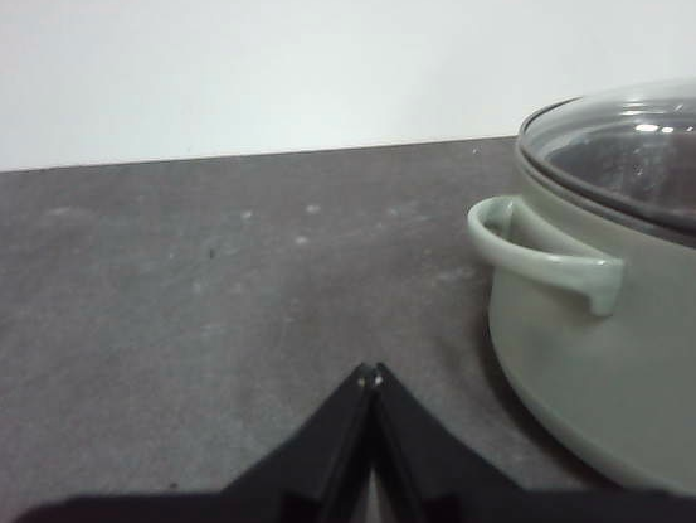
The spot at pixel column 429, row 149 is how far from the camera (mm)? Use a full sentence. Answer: The camera is separated from the spot at pixel column 429, row 149 by 738 mm.
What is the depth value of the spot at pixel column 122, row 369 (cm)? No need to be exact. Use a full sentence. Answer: From where the picture was taken, the spot at pixel column 122, row 369 is about 35 cm away.
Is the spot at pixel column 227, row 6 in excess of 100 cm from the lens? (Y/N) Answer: N
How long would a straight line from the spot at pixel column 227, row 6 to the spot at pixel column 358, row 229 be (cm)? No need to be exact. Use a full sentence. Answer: As the crow flies, the spot at pixel column 227, row 6 to the spot at pixel column 358, row 229 is 33 cm.
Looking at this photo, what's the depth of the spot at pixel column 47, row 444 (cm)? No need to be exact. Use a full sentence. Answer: The distance between the lens and the spot at pixel column 47, row 444 is 30 cm.
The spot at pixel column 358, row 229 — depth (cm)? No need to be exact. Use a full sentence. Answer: The camera sees the spot at pixel column 358, row 229 at a depth of 53 cm.
